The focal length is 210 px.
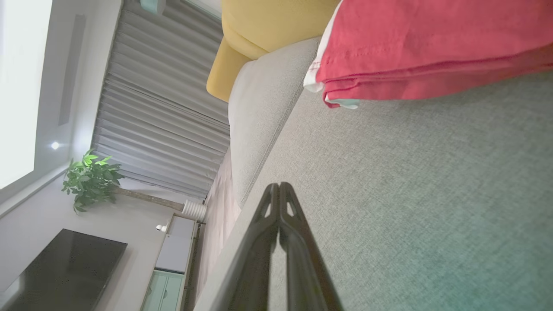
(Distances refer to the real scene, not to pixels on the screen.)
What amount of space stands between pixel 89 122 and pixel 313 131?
4.03 meters

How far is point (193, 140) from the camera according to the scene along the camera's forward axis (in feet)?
12.12

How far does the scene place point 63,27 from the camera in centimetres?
218.7

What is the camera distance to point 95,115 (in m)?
3.06

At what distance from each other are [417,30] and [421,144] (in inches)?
2.60

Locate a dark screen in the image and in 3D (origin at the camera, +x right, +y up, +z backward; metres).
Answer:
(65, 267), at (-2.032, -0.910, -1.944)

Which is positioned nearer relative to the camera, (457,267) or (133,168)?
(457,267)

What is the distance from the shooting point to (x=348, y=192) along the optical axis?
17.4cm

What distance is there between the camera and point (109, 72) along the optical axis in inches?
117.83

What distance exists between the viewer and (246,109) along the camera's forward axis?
2.946 ft

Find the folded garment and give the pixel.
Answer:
[432,48]

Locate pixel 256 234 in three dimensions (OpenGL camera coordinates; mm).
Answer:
(-7, -21, -72)

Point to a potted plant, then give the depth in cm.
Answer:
(88,179), 269.1 cm

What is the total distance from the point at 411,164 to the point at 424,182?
0.02 meters

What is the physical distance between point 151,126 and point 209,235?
213.9cm

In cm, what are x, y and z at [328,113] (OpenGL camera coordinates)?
(6.0, 6.9, -24.6)

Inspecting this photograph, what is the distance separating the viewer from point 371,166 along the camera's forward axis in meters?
0.16

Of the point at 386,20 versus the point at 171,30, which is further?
the point at 171,30

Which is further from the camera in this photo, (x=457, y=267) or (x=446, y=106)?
(x=446, y=106)

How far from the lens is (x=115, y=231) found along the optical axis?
2.62 metres
